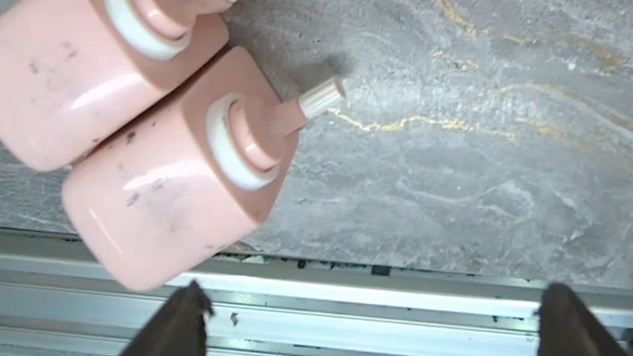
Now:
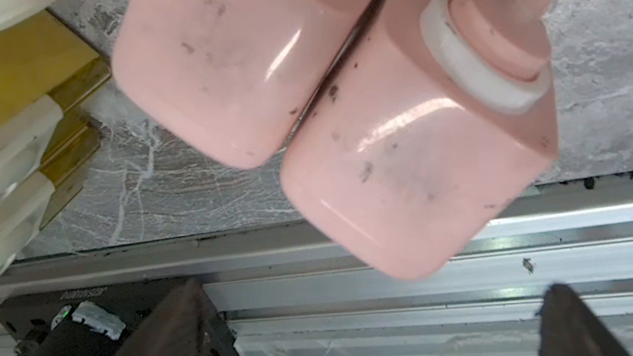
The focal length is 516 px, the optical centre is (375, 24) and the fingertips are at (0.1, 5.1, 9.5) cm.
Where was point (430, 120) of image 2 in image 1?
[190, 177]
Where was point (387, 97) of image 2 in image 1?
[167, 152]
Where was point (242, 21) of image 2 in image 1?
[84, 65]
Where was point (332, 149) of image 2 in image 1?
[113, 175]
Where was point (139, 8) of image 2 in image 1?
[5, 28]
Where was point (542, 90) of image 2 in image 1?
[269, 180]
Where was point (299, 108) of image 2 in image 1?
[100, 139]
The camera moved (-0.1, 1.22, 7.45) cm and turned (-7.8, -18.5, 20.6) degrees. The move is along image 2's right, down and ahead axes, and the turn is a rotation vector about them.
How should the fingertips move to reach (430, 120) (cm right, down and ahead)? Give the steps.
Match in image 1: (190, 177)
Lens distortion: small, but non-square pixels can throw off triangulation
Depth ~ 11.9 cm
Right of the camera = (x - centre x) * depth / focal length = (430 - 375) * 11.9 / 516 = 1.3 cm
Down from the camera = (y - centre y) * depth / focal length = (120 - 24) * 11.9 / 516 = 2.2 cm
From the fingertips = (right, down, depth) - fingertips = (1.3, 2.2, 11.9) - (0.1, 5.1, 9.5) = (1.2, -2.9, 2.4) cm
Would the fingertips close on that exact spot? no
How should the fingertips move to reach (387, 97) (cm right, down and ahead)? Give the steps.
Match in image 1: (167, 152)
Lens distortion: small
With the camera's turn undone = (167, 152) rotated by (7.8, 18.5, -20.6) degrees = (384, 106)
Parallax in y = 106 - 97 = 9 px, too small to triangulate
Depth ~ 12.0 cm
Right of the camera = (x - centre x) * depth / focal length = (387 - 375) * 12.0 / 516 = 0.3 cm
Down from the camera = (y - centre y) * depth / focal length = (97 - 24) * 12.0 / 516 = 1.7 cm
From the fingertips = (right, down, depth) - fingertips = (0.3, 1.7, 12.0) - (0.1, 5.1, 9.5) = (0.2, -3.4, 2.5) cm
Would the fingertips close on that exact spot? no
